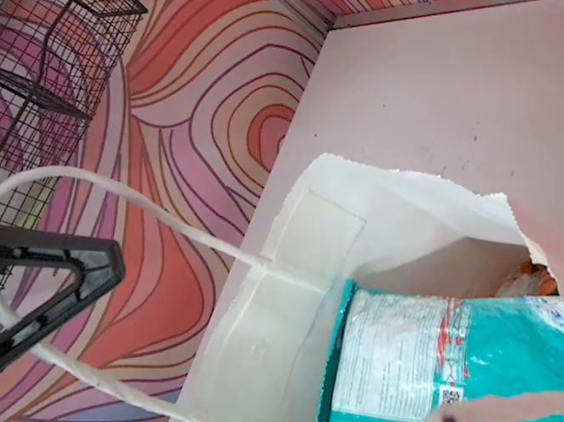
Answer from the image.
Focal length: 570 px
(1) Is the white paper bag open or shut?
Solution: The white paper bag is open at the top.
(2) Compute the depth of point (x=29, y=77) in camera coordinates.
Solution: approximately 69.8 centimeters
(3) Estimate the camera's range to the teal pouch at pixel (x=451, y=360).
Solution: approximately 27.6 centimeters
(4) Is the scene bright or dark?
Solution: Fairly bright.
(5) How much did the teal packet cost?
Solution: Can't tell from the photo.
